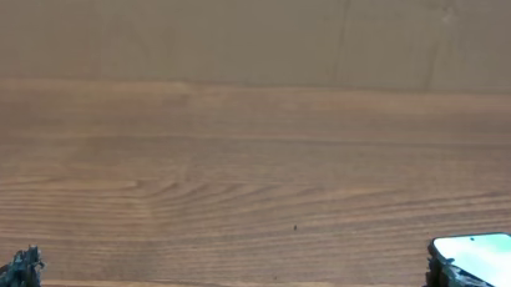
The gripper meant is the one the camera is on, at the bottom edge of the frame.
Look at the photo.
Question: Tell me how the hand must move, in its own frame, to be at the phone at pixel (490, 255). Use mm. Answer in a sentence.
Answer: Move the gripper 203 mm to the right, 154 mm down and 178 mm forward.

